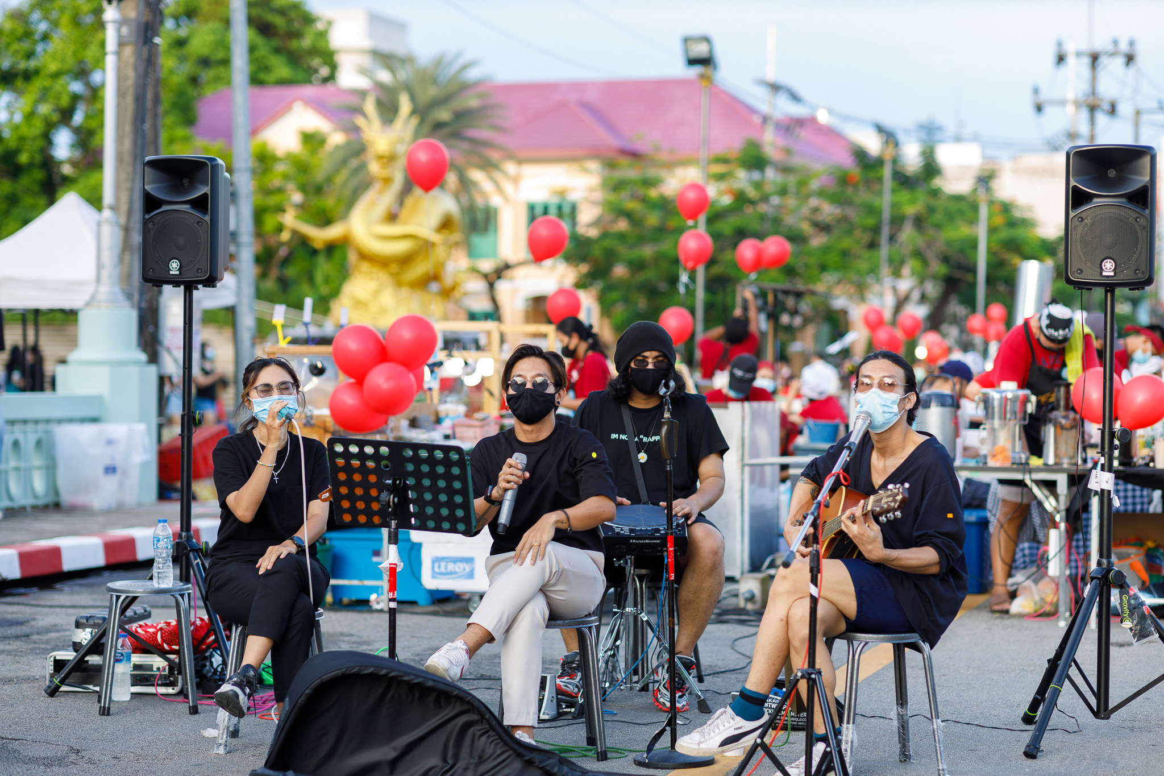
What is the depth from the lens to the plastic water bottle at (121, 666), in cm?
1201.6
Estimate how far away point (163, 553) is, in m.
11.937
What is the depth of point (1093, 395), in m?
15.344
